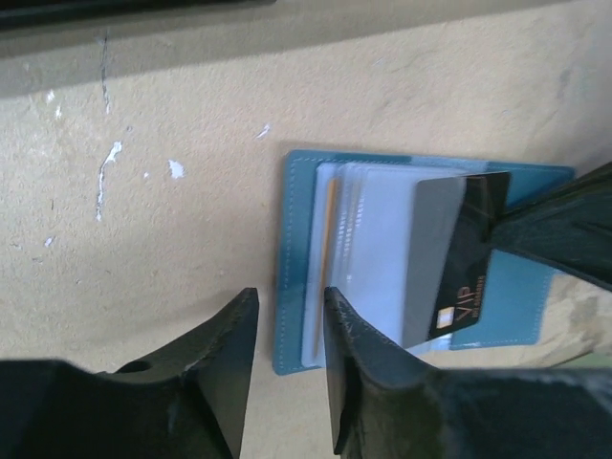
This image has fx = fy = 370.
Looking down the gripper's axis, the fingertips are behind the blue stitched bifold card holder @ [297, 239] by 2.2 centimetres.
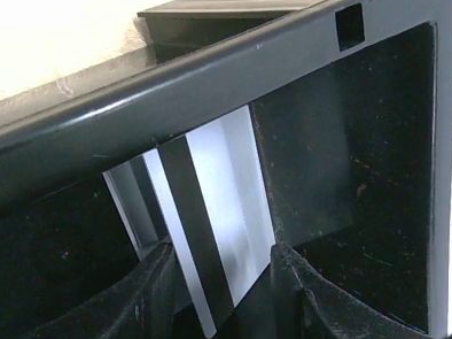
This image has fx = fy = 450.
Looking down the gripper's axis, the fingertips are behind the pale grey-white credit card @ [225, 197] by 2.5 centimetres.
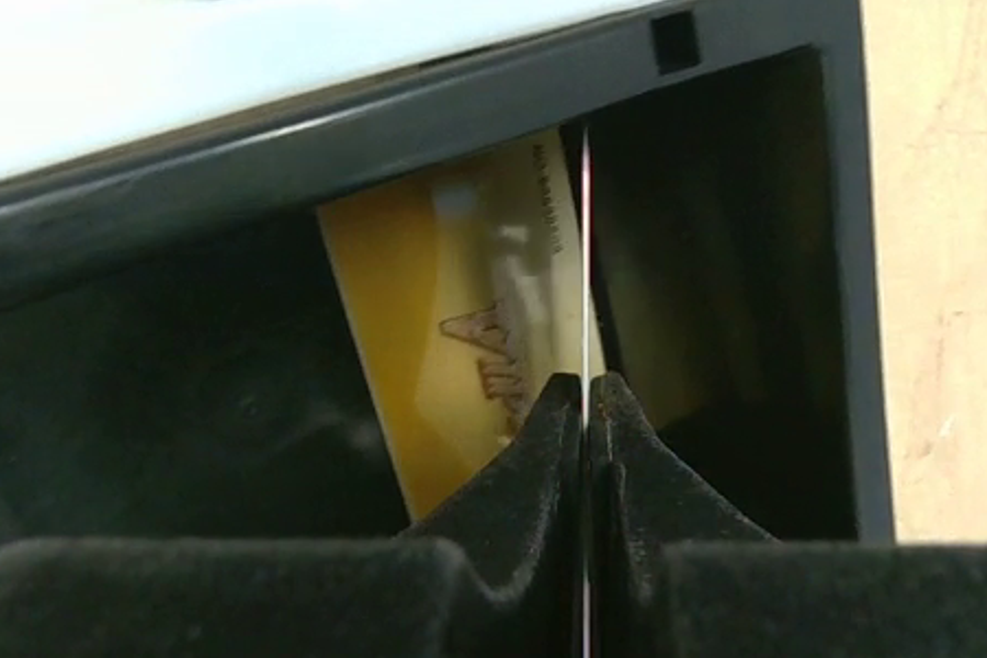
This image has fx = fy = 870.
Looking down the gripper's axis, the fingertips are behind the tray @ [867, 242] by 1.0 centimetres.
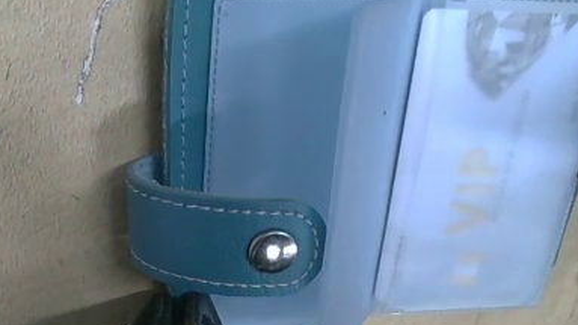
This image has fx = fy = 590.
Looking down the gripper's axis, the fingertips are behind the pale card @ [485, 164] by 4.0 centimetres.
